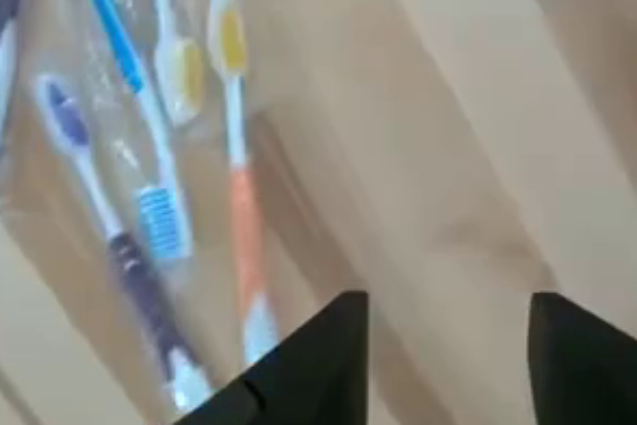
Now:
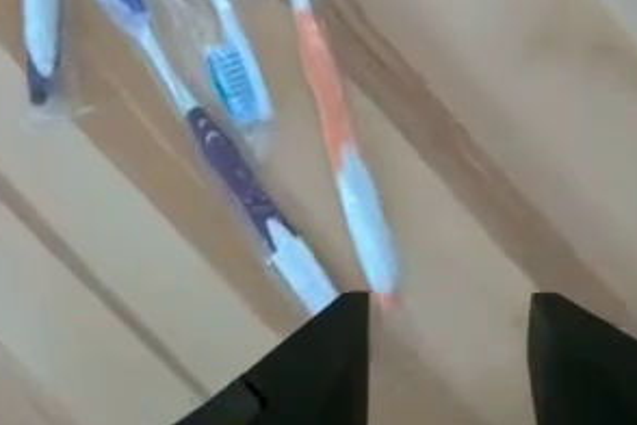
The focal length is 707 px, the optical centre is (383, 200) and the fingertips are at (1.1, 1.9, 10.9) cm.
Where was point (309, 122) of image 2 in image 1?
[227, 268]
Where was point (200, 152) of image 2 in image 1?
[118, 276]
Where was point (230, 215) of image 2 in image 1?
[139, 337]
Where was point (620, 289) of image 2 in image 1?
out of view
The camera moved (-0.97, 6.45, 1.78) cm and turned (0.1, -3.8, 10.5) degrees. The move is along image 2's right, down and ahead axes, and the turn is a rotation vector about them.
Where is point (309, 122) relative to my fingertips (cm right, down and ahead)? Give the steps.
Match in image 1: (227, 268)
Lens distortion: small
With the camera's turn undone = (227, 268) rotated by (-0.1, 3.8, -10.5) degrees = (290, 291)
Disparity in y = 291 - 122 = 169 px
Pixels from centre = 291 - 200 = 91 px
Depth = (focal length · move down - pixels from centre · move ahead) / disparity = (707 · 6.45 - 91 · 1.78) / 169 = (4560.15 - 161.98) / 169 = 4398.17 / 169 = 26.0 cm
Right of the camera = (x - centre x) · depth / focal length = (309 - 383) · 26.0 / 707 = -2.7 cm
Down from the camera = (y - centre y) · depth / focal length = (122 - 200) · 26.0 / 707 = -2.9 cm
Offset = (right, down, depth) - fingertips = (-2.7, -2.9, 26.0) - (1.1, 1.9, 10.9) = (-3.8, -4.8, 15.1) cm
Between the fingers? no
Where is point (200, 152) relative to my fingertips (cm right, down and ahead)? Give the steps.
Match in image 1: (118, 276)
Lens distortion: small
With the camera's turn undone = (118, 276) rotated by (-0.1, 3.8, -10.5) degrees = (188, 317)
Disparity in y = 317 - 152 = 165 px
Pixels from centre = 317 - 200 = 117 px
Depth = (focal length · move down - pixels from centre · move ahead) / disparity = (707 · 6.45 - 117 · 1.78) / 165 = (4560.15 - 208.26) / 165 = 4351.89 / 165 = 26.4 cm
Right of the camera = (x - centre x) · depth / focal length = (200 - 383) · 26.4 / 707 = -6.8 cm
Down from the camera = (y - centre y) · depth / focal length = (152 - 200) · 26.4 / 707 = -1.8 cm
Offset = (right, down, depth) - fingertips = (-6.8, -1.8, 26.4) - (1.1, 1.9, 10.9) = (-7.9, -3.7, 15.5) cm
Between the fingers? no
